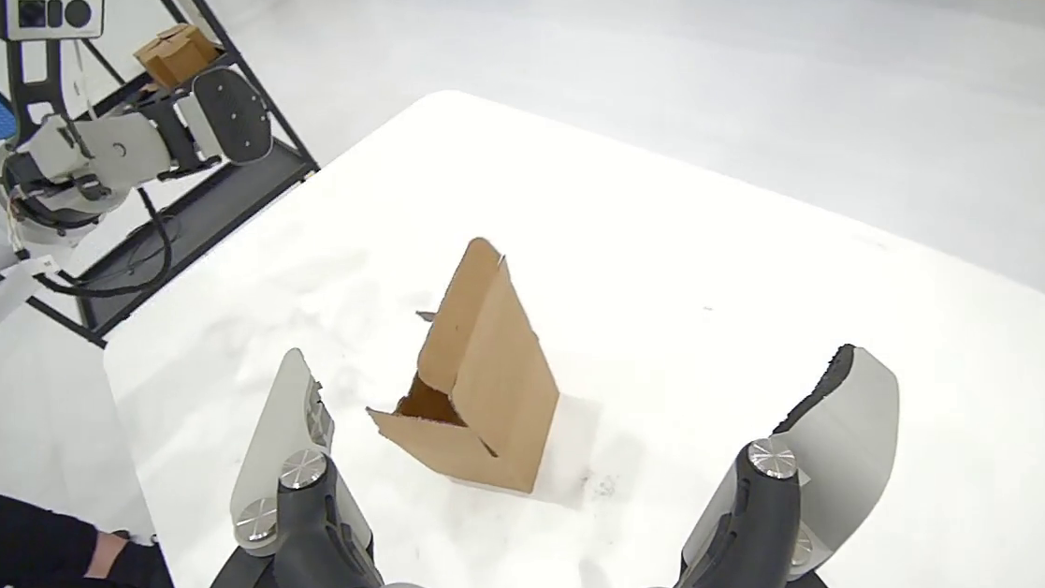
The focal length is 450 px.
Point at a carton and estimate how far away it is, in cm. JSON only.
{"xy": [178, 54], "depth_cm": 105.5}
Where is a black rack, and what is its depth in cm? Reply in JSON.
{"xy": [232, 192], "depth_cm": 130.5}
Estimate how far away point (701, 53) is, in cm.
168.3
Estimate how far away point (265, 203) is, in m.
1.238
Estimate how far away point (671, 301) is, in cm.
37.3
